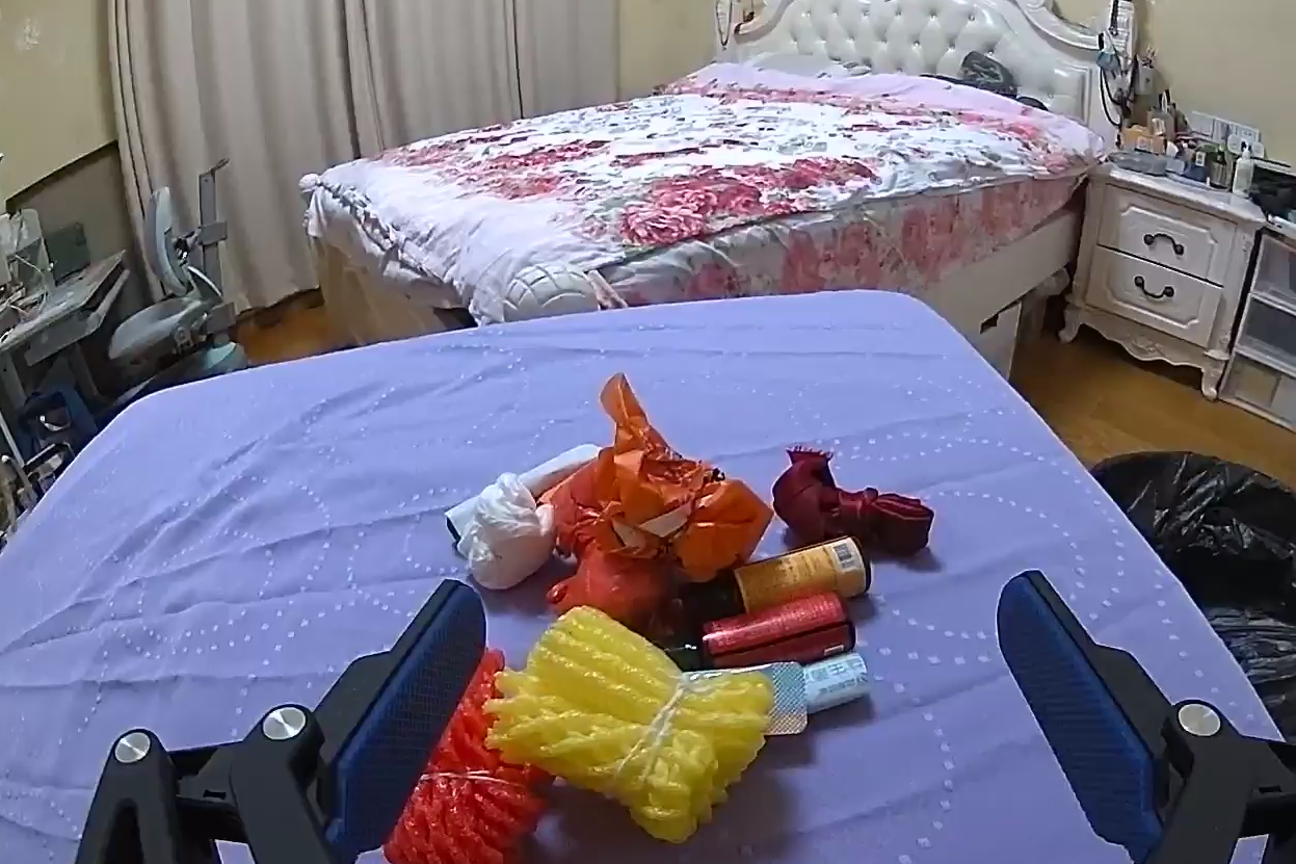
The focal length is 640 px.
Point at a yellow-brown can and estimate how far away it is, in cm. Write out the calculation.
Position in the image: (801, 573)
Endpoints: (741, 594), (866, 563)
Size in the image = √((866 - 741)² + (594 - 563)²) = 129 px
Physical size ≈ 4.8 cm
Distance from the camera = focal length · physical size / size in the image = 640 · 4.8 / 129 = 23.8 cm
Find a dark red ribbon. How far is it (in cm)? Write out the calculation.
Position in the image: (850, 511)
Endpoints: (777, 480), (919, 552)
Size in the image = √((919 - 777)² + (552 - 480)²) = 159 px
Physical size ≈ 6.8 cm
Distance from the camera = focal length · physical size / size in the image = 640 · 6.8 / 159 = 27.4 cm
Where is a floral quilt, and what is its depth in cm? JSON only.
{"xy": [711, 179], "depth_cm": 83.8}
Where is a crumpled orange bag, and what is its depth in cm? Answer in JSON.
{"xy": [668, 507], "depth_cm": 20.7}
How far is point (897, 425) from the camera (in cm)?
34.2
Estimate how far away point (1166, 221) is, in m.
1.403
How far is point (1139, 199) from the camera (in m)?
1.435
